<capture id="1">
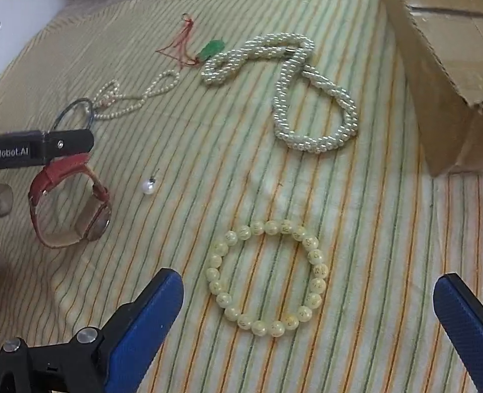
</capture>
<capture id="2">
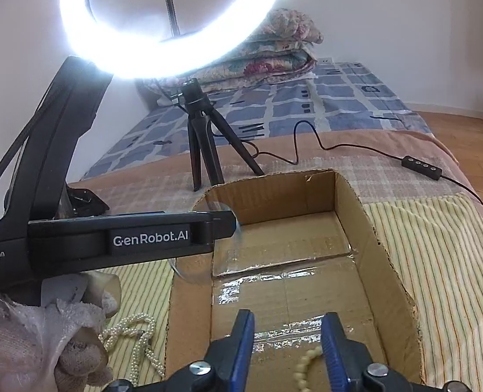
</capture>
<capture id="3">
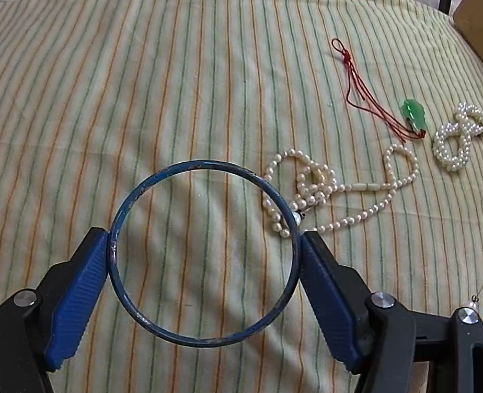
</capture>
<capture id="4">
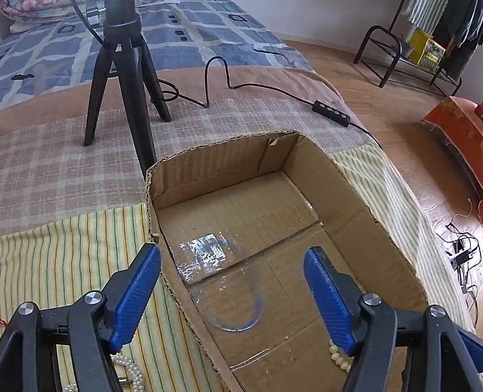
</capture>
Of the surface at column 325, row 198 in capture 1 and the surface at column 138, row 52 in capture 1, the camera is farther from the surface at column 138, row 52 in capture 1.
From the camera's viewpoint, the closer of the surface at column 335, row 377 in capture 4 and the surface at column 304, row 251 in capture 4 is the surface at column 335, row 377 in capture 4.
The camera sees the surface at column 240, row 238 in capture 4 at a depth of 23.1 cm.
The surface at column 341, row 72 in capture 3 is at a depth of 19.8 cm.
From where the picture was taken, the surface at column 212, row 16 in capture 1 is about 27.0 cm away.
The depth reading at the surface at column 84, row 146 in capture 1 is 21.8 cm.
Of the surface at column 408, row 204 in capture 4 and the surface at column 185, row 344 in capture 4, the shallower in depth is the surface at column 185, row 344 in capture 4.
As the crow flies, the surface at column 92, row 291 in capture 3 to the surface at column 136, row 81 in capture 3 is 12.3 cm.
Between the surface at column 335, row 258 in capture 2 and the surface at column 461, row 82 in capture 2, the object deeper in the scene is the surface at column 461, row 82 in capture 2.
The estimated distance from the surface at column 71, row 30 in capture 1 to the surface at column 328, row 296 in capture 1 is 49.4 cm.
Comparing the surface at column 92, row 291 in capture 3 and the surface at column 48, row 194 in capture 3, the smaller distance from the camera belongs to the surface at column 92, row 291 in capture 3.
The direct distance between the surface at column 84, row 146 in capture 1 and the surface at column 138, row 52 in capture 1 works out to 12.0 cm.
